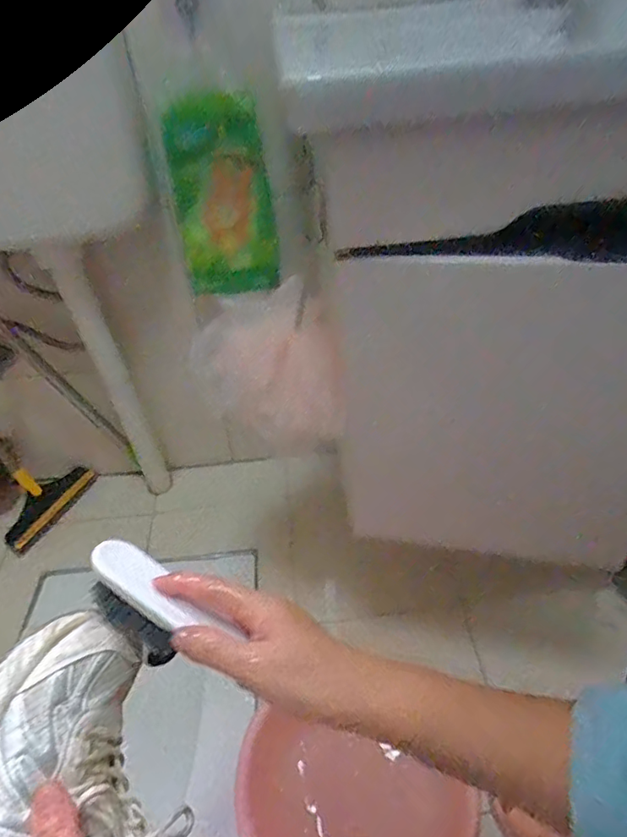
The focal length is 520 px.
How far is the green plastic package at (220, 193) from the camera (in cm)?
74.1
